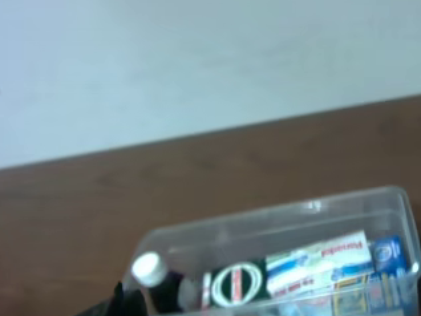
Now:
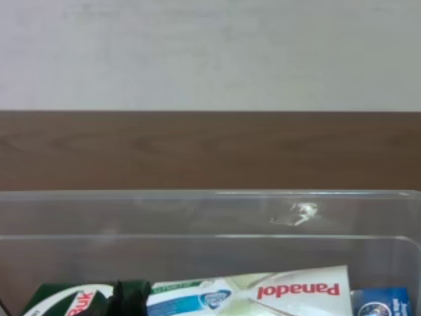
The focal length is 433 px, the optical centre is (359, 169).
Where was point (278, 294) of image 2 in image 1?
[331, 252]
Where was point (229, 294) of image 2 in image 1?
[307, 257]
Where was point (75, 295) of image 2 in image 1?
[230, 272]
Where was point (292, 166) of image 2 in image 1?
[314, 163]
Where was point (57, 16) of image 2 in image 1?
[118, 82]
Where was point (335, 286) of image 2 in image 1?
[359, 242]
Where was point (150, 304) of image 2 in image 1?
[270, 269]
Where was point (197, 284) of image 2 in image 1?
[289, 255]
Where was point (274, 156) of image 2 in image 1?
[299, 157]
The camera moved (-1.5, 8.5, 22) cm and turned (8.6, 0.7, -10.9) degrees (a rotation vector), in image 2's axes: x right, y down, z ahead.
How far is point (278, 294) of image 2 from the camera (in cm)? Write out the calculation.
In image 1: (331, 252)
Lens distortion: small
With the camera's turn undone = (331, 252) rotated by (-8.6, -0.7, 10.9) degrees = (302, 314)
Disparity in x = 302 − 278 = 24 px
Pixels from centre = 302 − 359 = -57 px
Depth = (focal length × move right − pixels from centre × move ahead) / disparity = (433 × (-1.5) − (-57) × 22) / 24 = (-649.5 − (-1254)) / 24 = 604.5 / 24 = 25.2 cm
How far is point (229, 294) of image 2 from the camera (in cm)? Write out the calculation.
In image 1: (307, 257)
Lens distortion: small
With the camera's turn undone = (307, 257) rotated by (-8.6, -0.7, 10.9) degrees = (277, 314)
Disparity in x = 277 − 229 = 48 px
Pixels from centre = 277 − 359 = -82 px
Depth = (focal length × move right − pixels from centre × move ahead) / disparity = (433 × (-1.5) − (-82) × 22) / 48 = (-649.5 − (-1804)) / 48 = 1154.5 / 48 = 24.1 cm
